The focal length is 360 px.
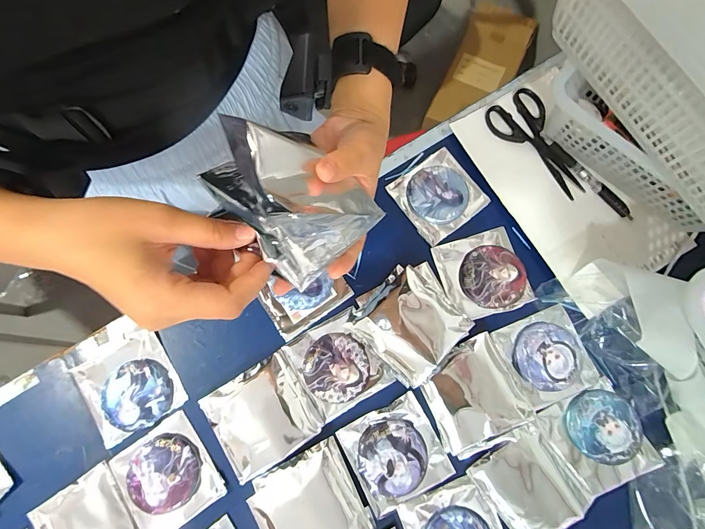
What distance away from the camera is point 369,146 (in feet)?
0.85

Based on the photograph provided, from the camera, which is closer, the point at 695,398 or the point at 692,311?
the point at 692,311

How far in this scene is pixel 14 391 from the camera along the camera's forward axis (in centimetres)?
40.6

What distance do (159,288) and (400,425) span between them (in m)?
0.30

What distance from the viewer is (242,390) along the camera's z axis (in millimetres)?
384

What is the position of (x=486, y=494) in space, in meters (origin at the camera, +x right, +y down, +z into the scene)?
(0.141, 0.241, 0.374)

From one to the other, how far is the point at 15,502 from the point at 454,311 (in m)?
0.51

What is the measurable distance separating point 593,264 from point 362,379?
11.59 inches

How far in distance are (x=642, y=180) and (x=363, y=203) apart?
0.36 metres

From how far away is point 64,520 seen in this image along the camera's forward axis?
1.228 ft

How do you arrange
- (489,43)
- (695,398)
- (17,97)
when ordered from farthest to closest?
(489,43) > (695,398) > (17,97)

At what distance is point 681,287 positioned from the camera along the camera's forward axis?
1.097ft

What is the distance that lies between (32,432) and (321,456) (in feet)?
1.07

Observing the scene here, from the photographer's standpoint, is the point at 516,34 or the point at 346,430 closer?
the point at 346,430

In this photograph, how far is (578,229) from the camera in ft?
1.44

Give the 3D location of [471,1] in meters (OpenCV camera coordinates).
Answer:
(0.453, -0.998, 1.354)

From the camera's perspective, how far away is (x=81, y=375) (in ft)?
1.30

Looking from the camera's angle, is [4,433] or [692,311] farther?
[4,433]

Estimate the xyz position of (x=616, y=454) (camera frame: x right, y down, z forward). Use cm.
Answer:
(27.9, 20.1, 37.7)

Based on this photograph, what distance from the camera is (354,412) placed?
1.299ft

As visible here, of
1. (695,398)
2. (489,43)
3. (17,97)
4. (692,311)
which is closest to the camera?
(17,97)

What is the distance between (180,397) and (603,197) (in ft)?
1.81

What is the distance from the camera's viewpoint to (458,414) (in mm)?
368
